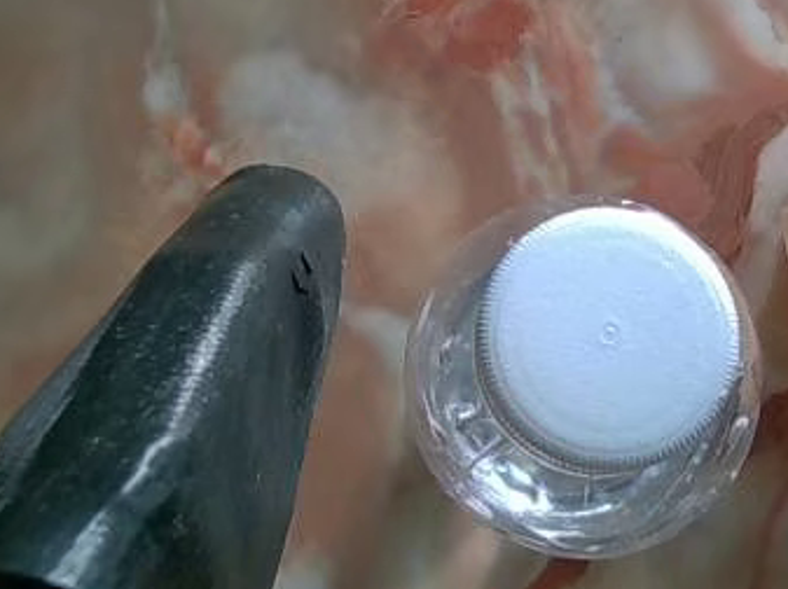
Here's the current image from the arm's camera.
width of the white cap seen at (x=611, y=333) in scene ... 3 cm.
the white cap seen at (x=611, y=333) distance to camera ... 10 cm.
